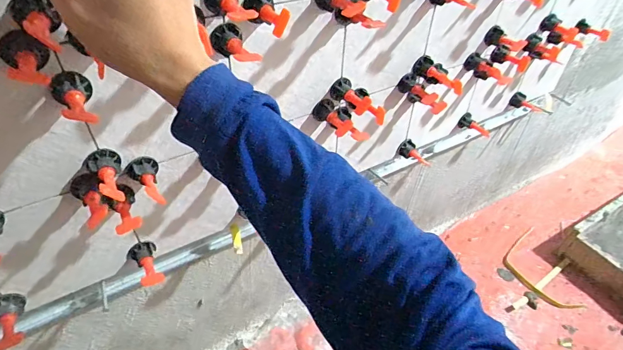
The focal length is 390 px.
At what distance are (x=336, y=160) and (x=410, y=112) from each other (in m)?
0.408

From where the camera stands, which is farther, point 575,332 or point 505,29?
point 575,332

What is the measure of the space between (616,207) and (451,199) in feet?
1.431

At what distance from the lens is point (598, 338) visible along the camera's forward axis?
32.75 inches

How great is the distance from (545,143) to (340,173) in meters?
1.054

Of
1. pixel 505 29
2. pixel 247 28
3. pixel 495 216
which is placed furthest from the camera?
pixel 495 216

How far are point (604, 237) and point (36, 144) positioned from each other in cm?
126.7

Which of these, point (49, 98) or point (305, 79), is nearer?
point (49, 98)

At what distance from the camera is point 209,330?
2.461 ft

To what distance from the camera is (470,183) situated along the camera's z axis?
100.9cm

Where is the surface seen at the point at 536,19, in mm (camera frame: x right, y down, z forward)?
(398, -275, 683)

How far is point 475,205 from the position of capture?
1103 millimetres

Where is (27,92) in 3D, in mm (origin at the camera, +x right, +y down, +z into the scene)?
(-242, -70, 329)

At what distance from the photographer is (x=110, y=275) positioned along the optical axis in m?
0.506

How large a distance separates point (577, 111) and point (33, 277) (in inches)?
51.31

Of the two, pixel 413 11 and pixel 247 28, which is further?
pixel 413 11

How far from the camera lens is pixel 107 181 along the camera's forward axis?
0.379 m

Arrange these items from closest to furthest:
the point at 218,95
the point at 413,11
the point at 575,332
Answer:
the point at 218,95
the point at 413,11
the point at 575,332

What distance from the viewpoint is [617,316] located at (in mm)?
889

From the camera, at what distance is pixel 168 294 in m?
0.624

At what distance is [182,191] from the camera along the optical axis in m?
0.486

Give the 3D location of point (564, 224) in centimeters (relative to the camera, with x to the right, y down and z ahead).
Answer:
(72.1, 14.1, 109.9)

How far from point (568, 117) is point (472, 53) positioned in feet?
2.167
